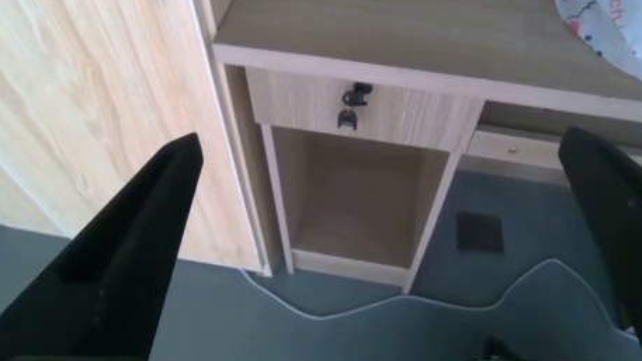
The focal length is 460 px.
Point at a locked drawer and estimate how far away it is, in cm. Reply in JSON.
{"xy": [387, 114], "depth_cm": 60.0}
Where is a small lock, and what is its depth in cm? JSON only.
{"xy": [346, 121], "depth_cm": 59.2}
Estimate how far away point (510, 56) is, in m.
0.543
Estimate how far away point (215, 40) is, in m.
0.537
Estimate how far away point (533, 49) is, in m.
0.551
